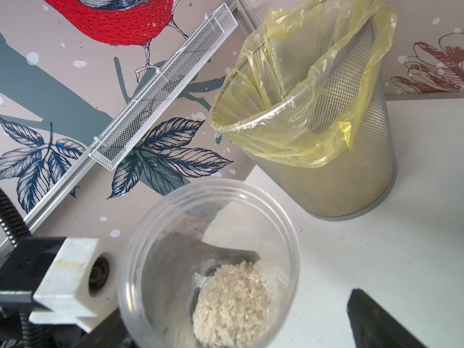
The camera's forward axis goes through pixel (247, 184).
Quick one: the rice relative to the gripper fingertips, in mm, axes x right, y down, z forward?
(-13, 36, 49)
